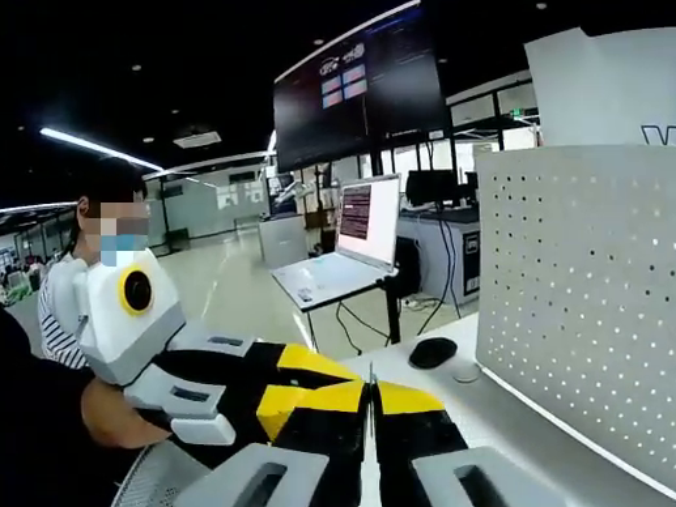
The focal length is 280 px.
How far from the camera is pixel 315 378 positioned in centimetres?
12.9

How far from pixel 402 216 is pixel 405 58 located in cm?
233.3

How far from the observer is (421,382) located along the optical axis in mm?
430

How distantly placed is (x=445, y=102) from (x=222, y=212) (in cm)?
547.5

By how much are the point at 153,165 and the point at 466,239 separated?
20.157 feet

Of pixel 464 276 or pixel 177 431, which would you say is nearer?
pixel 177 431

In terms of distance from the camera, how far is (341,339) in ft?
6.877

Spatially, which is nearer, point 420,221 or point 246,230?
point 420,221

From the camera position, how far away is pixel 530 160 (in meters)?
0.261

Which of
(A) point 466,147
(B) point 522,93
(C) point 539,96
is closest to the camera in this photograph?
(C) point 539,96

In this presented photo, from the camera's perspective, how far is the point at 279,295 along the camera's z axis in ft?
10.224

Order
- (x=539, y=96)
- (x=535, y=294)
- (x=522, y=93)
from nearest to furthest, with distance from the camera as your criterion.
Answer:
(x=535, y=294)
(x=539, y=96)
(x=522, y=93)

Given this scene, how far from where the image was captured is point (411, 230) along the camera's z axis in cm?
261.6

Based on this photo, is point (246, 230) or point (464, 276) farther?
point (246, 230)

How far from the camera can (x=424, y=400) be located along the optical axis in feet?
0.267

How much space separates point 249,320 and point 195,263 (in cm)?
310.1

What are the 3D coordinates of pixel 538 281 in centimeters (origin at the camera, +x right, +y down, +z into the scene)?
(25.3, 3.7, 28.4)

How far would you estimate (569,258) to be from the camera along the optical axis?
0.231 meters

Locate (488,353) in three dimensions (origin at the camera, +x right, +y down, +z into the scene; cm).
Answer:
(25.1, 17.2, 39.7)

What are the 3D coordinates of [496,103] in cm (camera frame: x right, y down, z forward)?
(219.1, -214.3, 302.3)

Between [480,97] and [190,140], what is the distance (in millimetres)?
5193

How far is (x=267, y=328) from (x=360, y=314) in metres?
0.863

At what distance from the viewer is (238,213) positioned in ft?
17.453
